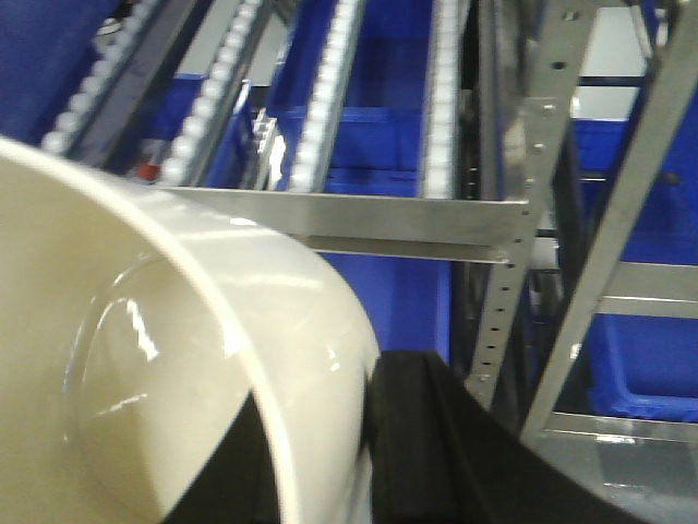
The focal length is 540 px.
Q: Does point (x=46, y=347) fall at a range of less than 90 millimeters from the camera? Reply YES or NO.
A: NO
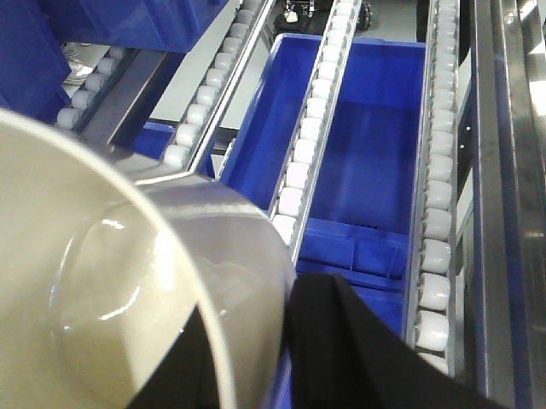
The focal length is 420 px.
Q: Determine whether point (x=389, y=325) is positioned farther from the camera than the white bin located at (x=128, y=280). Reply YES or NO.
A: YES
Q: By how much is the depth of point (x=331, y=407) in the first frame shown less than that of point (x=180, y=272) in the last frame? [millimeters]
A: 65 millimeters
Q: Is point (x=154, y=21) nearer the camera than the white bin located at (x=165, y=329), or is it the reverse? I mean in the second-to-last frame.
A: the white bin located at (x=165, y=329)
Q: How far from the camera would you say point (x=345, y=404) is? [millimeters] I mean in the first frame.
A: 92 millimeters
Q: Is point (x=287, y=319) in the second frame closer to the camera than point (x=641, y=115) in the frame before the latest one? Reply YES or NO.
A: YES
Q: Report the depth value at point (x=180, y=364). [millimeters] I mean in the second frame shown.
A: 75 millimeters
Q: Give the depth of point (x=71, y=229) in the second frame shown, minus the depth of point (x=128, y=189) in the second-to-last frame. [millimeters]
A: 63 millimeters
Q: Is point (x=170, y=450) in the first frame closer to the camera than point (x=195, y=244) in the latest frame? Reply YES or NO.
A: NO
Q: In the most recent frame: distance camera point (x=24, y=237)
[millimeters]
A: 139 millimeters
